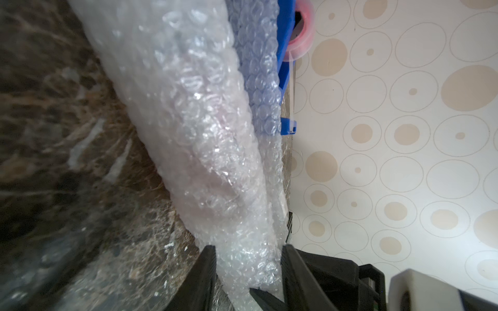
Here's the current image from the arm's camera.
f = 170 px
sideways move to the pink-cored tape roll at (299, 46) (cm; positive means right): 5
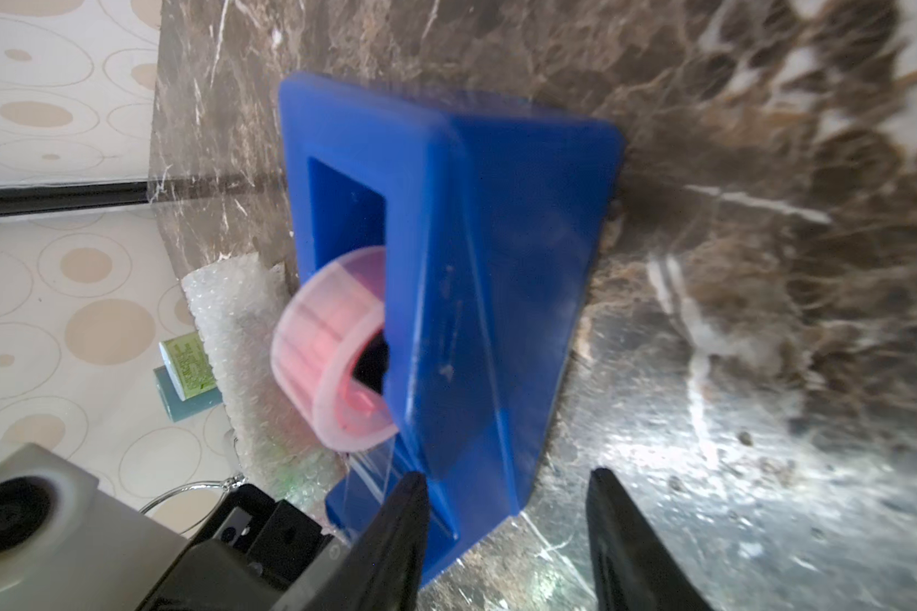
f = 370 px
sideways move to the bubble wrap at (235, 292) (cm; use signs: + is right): -20
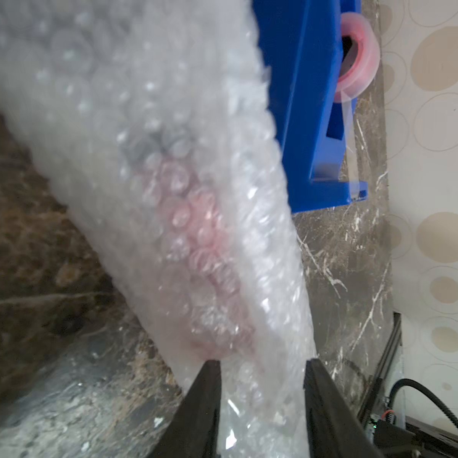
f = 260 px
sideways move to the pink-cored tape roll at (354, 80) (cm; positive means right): 6
